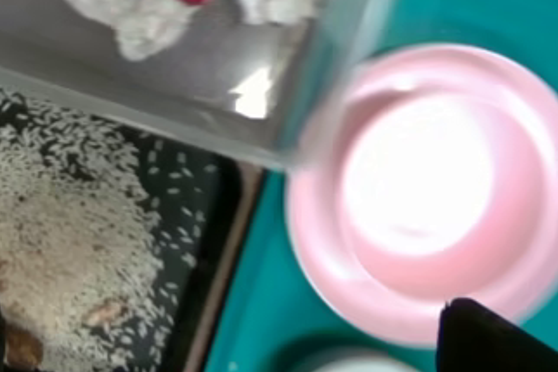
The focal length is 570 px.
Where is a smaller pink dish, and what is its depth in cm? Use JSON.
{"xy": [439, 203], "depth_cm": 33.0}
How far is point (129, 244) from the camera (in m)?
0.352
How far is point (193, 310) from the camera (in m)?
0.358
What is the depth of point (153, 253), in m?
0.353
